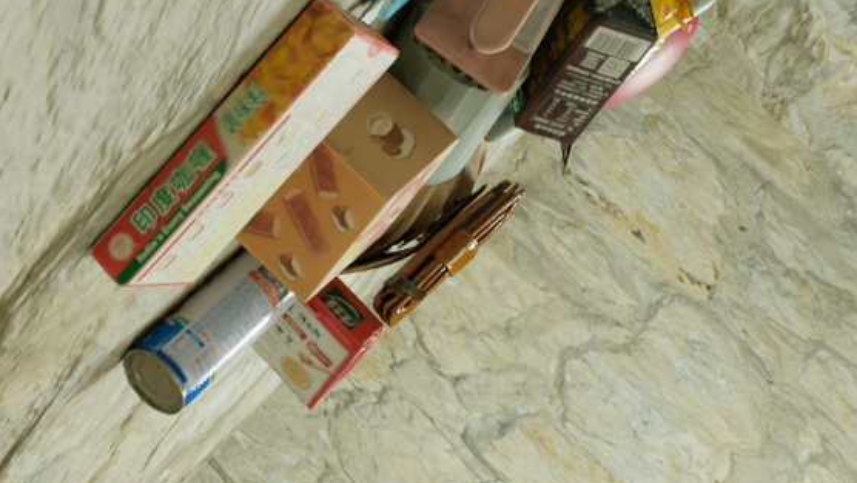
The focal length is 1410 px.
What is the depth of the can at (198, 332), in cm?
97.5
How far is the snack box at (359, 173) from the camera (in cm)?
80.0
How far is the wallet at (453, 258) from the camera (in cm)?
103.6
